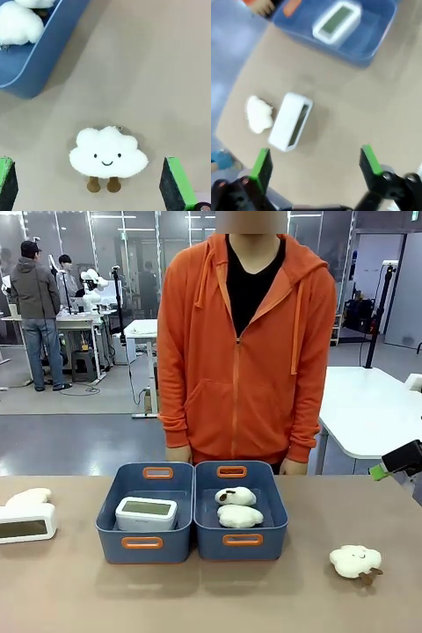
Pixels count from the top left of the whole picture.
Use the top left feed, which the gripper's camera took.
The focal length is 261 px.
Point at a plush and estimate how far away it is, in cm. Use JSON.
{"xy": [107, 152], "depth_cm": 33.2}
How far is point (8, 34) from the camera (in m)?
0.402
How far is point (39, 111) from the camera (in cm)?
41.3
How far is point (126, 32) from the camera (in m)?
0.415
